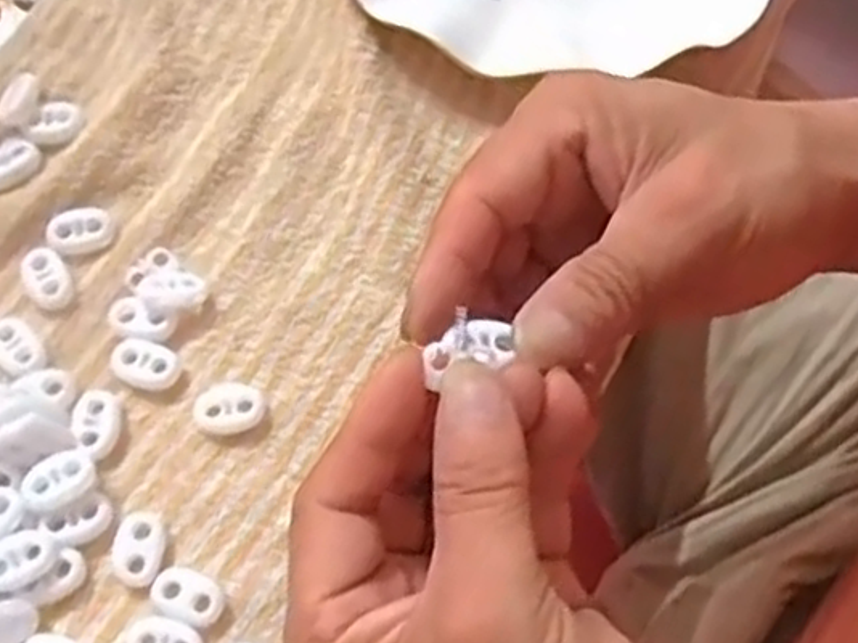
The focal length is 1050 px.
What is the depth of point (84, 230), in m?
0.356
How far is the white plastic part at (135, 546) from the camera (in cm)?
32.4
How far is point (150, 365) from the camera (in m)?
0.342
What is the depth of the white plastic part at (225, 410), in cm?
34.1
